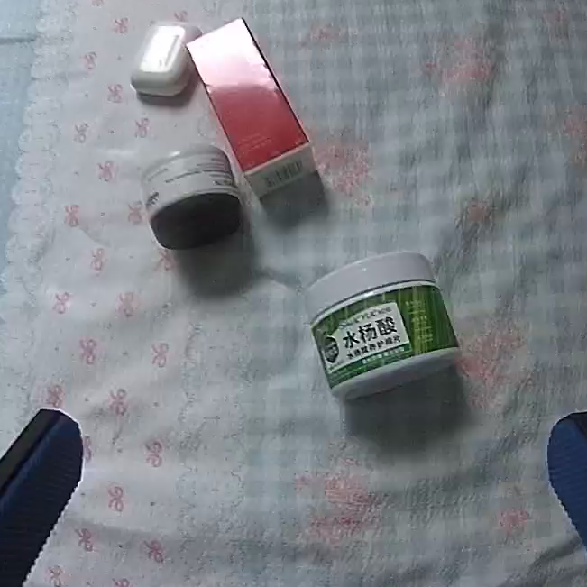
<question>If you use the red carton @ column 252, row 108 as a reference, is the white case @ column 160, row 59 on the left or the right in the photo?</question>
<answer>Left.</answer>
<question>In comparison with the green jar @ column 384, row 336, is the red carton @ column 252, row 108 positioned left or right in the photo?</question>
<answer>Left.</answer>
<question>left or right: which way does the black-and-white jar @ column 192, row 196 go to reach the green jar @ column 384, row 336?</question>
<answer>Right.</answer>
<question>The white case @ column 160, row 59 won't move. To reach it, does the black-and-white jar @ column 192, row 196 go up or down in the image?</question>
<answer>Up.</answer>
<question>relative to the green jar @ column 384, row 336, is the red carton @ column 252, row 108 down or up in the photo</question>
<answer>Up.</answer>
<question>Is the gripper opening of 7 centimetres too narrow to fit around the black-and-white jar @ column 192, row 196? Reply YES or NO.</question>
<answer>NO.</answer>
